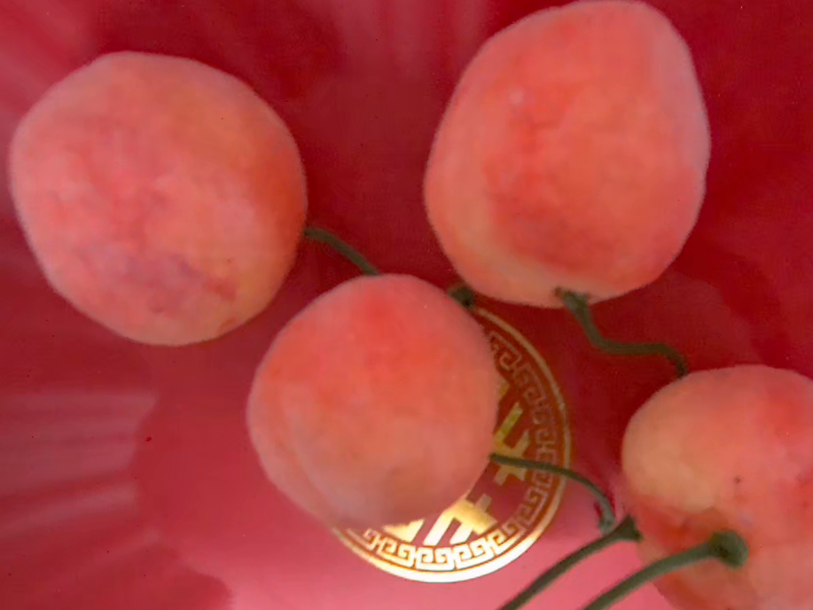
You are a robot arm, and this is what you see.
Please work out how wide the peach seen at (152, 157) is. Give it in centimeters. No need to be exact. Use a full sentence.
The breadth of the peach seen at (152, 157) is about 4 centimeters.
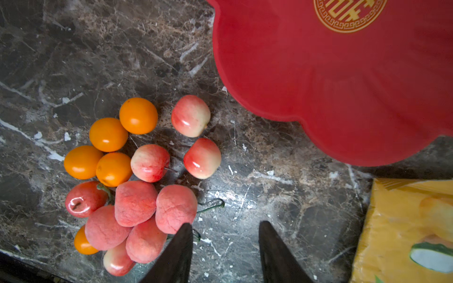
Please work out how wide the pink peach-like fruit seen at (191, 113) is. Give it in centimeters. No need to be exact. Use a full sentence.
The breadth of the pink peach-like fruit seen at (191, 113) is about 3 centimeters.
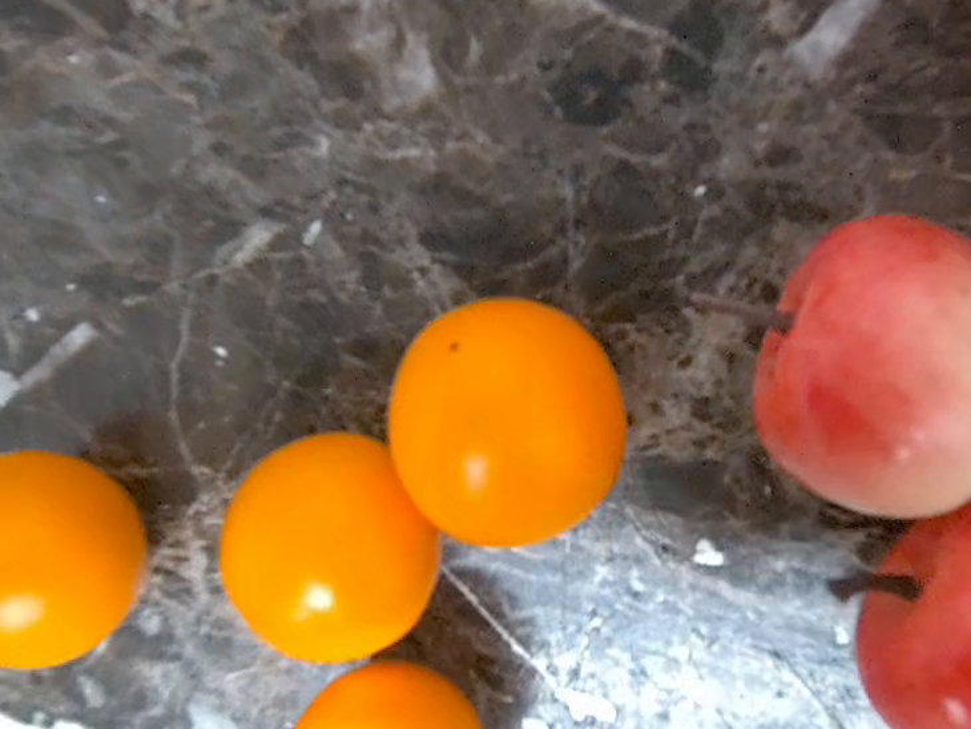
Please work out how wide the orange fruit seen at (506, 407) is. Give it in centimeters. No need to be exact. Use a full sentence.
The breadth of the orange fruit seen at (506, 407) is about 3 centimeters.
